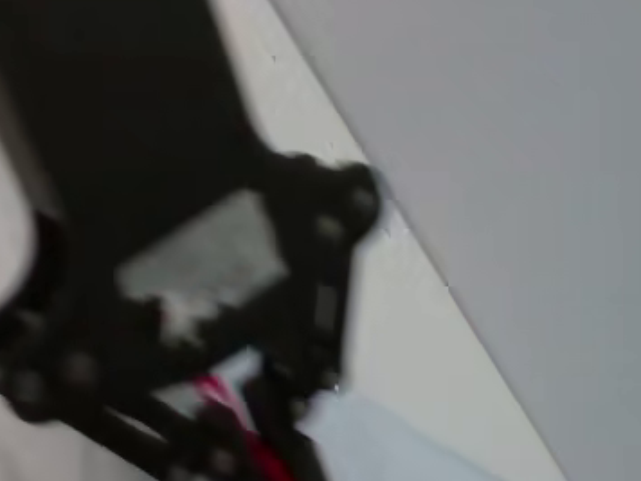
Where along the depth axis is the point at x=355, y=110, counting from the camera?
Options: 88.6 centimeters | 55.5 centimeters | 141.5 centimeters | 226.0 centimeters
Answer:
55.5 centimeters
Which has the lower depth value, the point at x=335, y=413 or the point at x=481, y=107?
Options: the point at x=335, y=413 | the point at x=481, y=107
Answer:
the point at x=335, y=413
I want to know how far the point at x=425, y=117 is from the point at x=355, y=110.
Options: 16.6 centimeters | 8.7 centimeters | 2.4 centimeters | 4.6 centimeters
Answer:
4.6 centimeters
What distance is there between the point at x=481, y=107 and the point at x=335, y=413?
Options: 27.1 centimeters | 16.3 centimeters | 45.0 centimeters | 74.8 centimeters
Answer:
16.3 centimeters
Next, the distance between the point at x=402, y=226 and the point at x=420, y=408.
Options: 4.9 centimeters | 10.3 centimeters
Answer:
10.3 centimeters
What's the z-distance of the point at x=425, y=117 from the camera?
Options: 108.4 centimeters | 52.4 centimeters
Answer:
52.4 centimeters
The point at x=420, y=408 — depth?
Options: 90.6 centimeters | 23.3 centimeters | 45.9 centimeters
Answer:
45.9 centimeters
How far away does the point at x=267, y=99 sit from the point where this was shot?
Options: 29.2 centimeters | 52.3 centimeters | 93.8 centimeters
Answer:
52.3 centimeters
